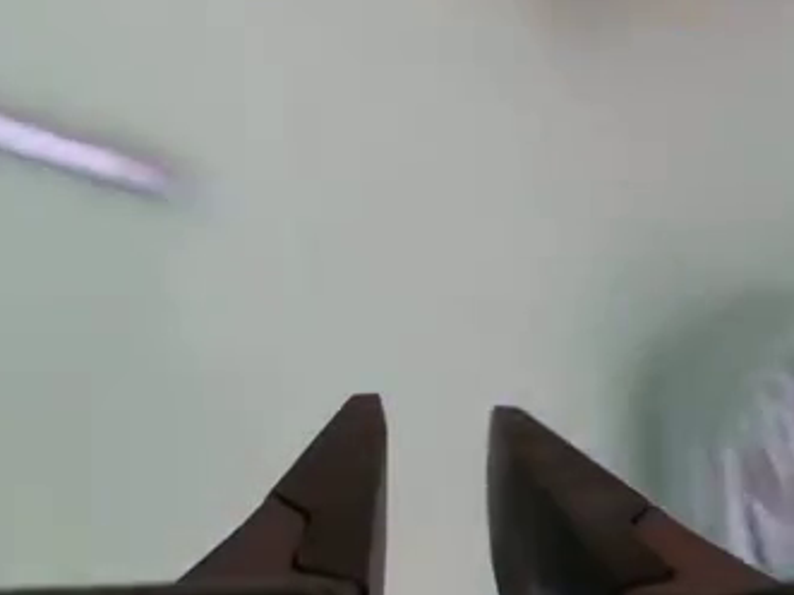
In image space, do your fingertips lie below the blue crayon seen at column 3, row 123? yes
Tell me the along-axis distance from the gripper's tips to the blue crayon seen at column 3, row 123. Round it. 0.10 metres
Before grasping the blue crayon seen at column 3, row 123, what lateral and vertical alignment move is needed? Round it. 0.10 metres to the left, then 0.03 metres up
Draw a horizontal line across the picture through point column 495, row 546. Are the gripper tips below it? no
